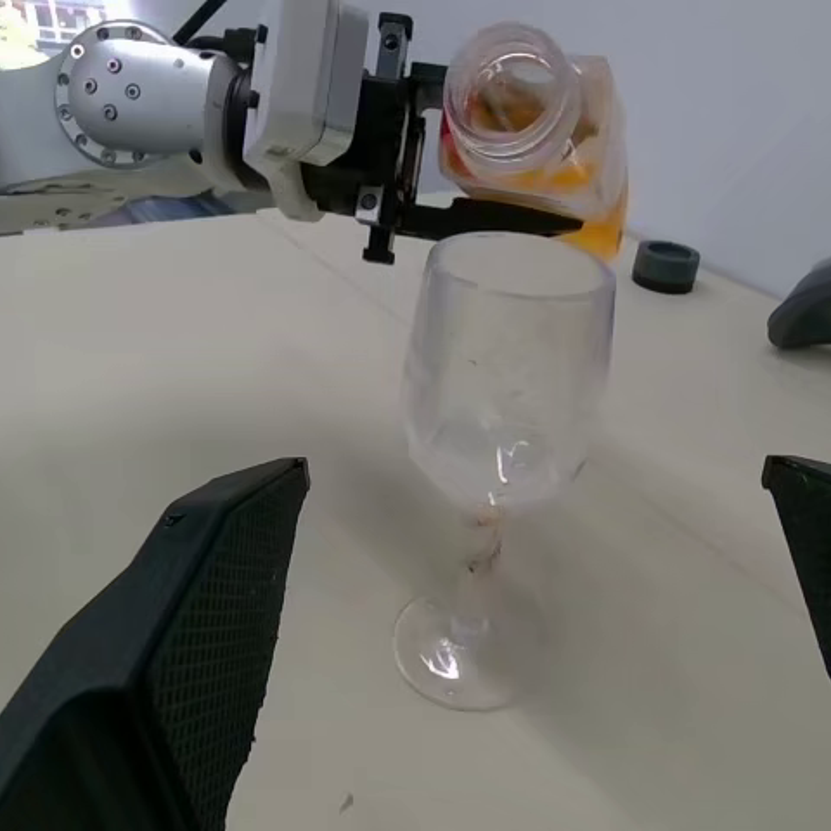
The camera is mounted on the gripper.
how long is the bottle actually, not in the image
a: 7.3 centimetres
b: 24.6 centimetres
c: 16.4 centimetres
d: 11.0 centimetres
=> a
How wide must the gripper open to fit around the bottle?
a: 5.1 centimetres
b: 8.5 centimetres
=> a
